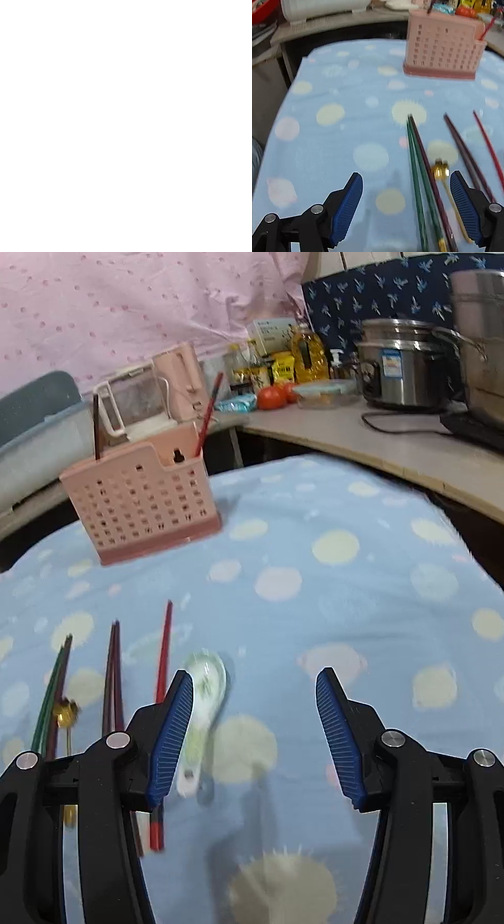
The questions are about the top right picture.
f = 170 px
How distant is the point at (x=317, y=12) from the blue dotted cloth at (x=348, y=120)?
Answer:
563 mm.
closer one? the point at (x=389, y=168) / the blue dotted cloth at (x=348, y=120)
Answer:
The point at (x=389, y=168).
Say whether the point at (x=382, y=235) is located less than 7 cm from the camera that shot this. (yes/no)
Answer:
No.
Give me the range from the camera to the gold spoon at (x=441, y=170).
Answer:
214 mm.
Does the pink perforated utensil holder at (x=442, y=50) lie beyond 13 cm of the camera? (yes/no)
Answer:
Yes.
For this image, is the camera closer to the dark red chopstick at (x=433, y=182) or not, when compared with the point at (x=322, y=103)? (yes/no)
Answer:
Yes.
